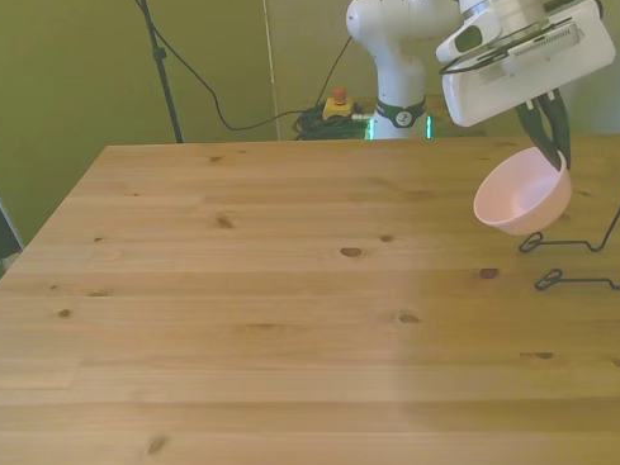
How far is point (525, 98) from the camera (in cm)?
58.6
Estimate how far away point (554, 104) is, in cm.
59.2
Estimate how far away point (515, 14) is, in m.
0.547
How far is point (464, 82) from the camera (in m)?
0.583
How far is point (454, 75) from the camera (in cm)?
57.6
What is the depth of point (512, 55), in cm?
58.0
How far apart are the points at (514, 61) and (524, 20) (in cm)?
5.0
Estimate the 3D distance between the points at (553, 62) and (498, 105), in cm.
7.8
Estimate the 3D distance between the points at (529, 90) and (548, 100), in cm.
2.9
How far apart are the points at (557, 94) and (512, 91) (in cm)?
5.5
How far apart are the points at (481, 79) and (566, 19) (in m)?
0.114
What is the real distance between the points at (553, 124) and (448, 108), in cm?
12.5
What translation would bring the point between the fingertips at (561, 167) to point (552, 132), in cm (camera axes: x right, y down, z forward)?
-1.7, -4.2, -1.3
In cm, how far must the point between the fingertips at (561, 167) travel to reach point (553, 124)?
5.7
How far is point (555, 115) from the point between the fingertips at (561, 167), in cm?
6.6
